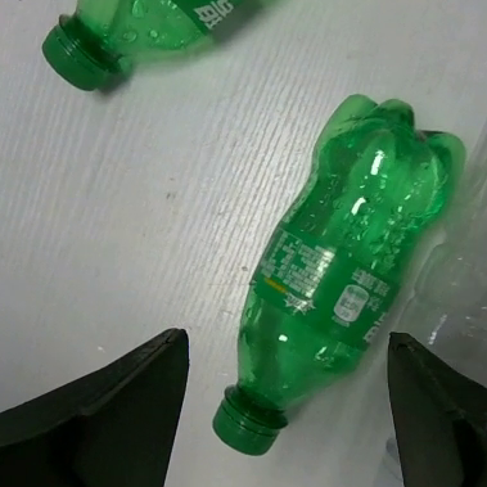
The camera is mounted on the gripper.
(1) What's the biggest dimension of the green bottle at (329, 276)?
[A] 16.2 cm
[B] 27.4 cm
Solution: [A] 16.2 cm
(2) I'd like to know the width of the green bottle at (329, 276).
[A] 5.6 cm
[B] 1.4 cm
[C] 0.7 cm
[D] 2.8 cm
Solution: [A] 5.6 cm
